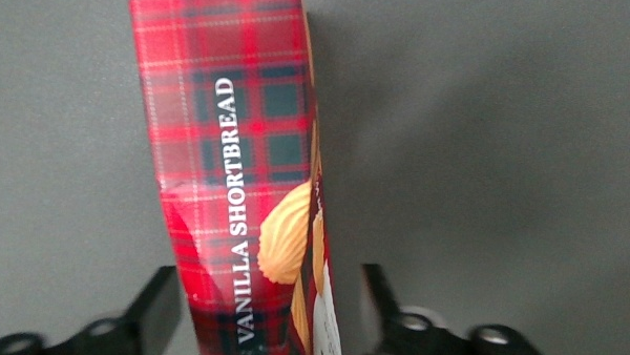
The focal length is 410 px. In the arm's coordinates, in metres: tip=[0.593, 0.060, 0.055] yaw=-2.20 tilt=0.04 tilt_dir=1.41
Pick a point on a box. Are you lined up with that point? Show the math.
Box: at (236, 191)
Where the gripper would land: (266, 274)
Error right in the image: about 0.000 m
Error up in the image: about 0.052 m
Image right, in the arm's axes = (cos(yaw), sin(yaw)) = (cos(-2.20), sin(-2.20)) = (-0.589, -0.808)
Image up, in the arm's axes = (-sin(yaw), cos(yaw)) = (0.808, -0.589)
Move = error right * image right + error up * image up = 0.000 * (-0.589, -0.808) + 0.052 * (0.808, -0.589) = (0.042, -0.031) m
Target = tip + move = (0.593, 0.060) + (0.042, -0.031) = (0.635, 0.029) m
Distance to move = sqrt(0.042^2 + (-0.031)^2) = 0.052 m
Lined up (within 0.02 m)? 0.052 >= 0.02, so no
